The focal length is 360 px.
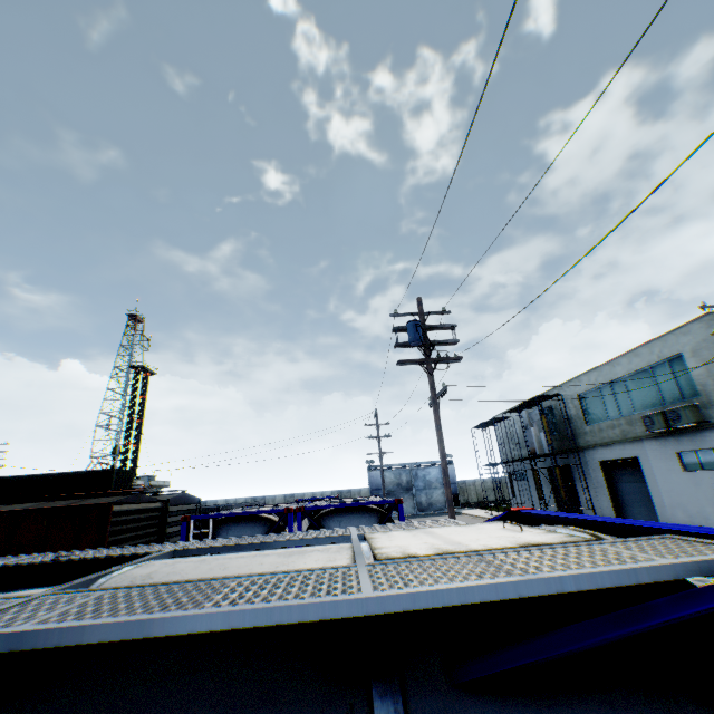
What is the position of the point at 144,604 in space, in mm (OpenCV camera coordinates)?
(-878, 1021, 1476)

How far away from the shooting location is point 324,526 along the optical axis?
9.80m

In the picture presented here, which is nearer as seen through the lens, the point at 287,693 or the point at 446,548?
the point at 287,693

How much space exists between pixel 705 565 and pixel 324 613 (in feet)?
5.07

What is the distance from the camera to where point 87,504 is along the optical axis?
10188 mm

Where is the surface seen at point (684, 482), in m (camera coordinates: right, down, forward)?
(17.28, 6.62, 18.84)

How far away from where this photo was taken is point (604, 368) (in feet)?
78.2

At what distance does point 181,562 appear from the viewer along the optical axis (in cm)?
243

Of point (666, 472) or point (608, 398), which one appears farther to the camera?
point (608, 398)

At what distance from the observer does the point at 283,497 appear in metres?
45.8

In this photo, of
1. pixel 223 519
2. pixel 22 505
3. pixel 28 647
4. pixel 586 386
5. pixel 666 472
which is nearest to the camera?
pixel 28 647

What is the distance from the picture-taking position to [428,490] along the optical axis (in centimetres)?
4675

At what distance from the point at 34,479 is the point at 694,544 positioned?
34.3m

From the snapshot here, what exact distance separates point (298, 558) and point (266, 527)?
843 cm

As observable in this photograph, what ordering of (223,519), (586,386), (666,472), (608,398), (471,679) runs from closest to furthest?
(471,679), (223,519), (666,472), (608,398), (586,386)

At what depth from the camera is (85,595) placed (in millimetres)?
1714

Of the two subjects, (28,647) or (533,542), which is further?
(533,542)

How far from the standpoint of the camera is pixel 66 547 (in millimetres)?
9820

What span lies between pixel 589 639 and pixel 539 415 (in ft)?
94.1

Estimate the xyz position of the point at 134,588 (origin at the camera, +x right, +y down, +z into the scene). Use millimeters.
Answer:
(-1105, 1149, 1772)

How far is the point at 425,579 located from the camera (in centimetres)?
151

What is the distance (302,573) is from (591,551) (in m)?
1.45

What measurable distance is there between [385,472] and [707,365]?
36.1 meters
